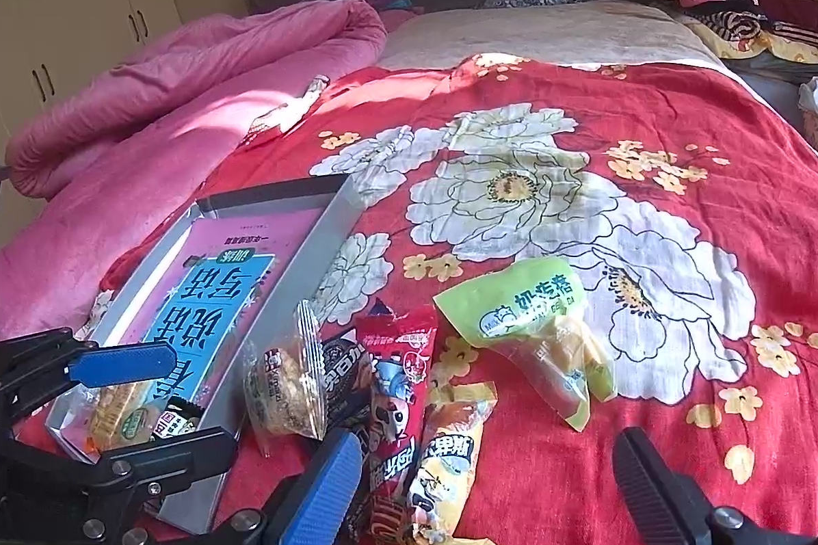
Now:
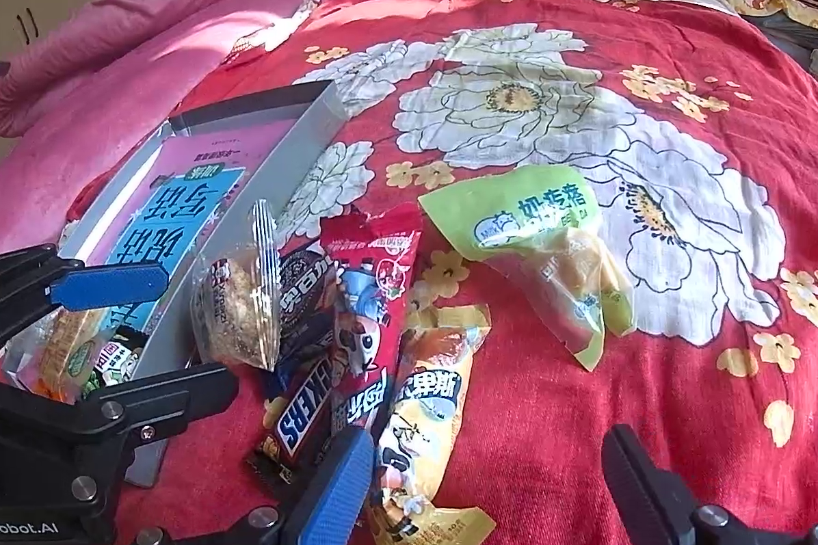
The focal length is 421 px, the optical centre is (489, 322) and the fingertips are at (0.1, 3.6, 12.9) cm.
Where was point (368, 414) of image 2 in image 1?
[401, 472]
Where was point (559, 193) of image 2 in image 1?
[549, 284]
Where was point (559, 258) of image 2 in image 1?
[549, 342]
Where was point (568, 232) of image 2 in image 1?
[556, 320]
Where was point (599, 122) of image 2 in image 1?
[585, 209]
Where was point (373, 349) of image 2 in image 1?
[403, 422]
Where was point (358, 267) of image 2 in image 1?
[388, 359]
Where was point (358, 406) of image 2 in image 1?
[392, 466]
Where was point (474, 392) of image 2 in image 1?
[484, 452]
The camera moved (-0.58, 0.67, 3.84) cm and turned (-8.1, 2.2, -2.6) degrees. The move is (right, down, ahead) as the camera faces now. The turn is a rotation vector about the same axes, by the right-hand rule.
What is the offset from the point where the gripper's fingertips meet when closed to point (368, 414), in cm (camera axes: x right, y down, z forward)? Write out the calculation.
Match in image 1: (401, 472)
Lens distortion: small
Corrected for the turn = (401, 472) rotated by (8.1, -2.2, 2.6) degrees = (382, 404)
Parallax in x = 382 − 368 = 14 px
Pixels from centre = 382 − 489 = -107 px
Depth = (focal length × move right − pixels from centre × move ahead) ÷ parallax = (421 × (-0.58) − (-107) × 3.84) ÷ 14 = (-244.18 − (-410.88)) ÷ 14 = 166.7 ÷ 14 = 11.9 cm
Right of the camera ≈ -3.6 cm
Down from the camera ≈ 2.7 cm
Offset = (right, down, depth) − fingertips = (-3.6, 2.7, 11.9) − (0.1, 3.6, 12.9) = (-3.7, -0.9, -1.0) cm
Between the fingers? maybe
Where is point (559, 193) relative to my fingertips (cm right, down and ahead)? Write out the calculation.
Match in image 1: (549, 284)
Lens distortion: too large to triangulate
Depth by eye ≈ 17.1 cm
Right of the camera ≈ 2.9 cm
Down from the camera ≈ -5.5 cm
Offset = (right, down, depth) − fingertips = (2.9, -5.5, 17.1) − (0.1, 3.6, 12.9) = (2.8, -9.1, 4.2) cm
Between the fingers? no
